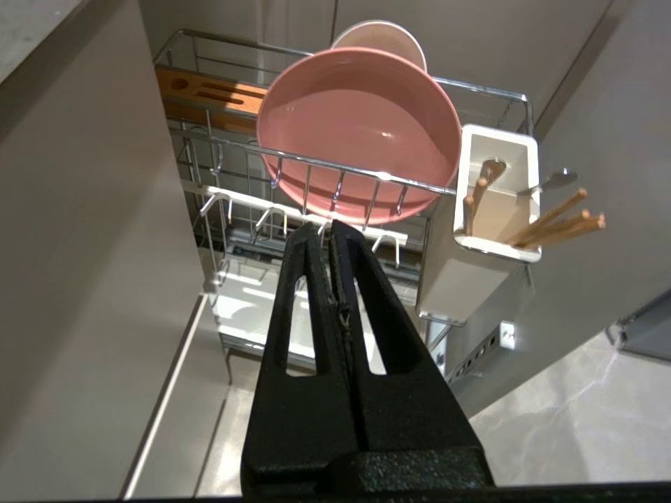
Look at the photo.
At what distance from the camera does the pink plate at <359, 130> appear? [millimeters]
roughly 472 mm
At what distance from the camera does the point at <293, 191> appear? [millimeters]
roughly 519 mm
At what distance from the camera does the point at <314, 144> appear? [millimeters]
roughly 487 mm
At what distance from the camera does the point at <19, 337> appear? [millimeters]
roughly 208 mm
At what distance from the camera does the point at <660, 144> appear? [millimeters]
roughly 398 mm
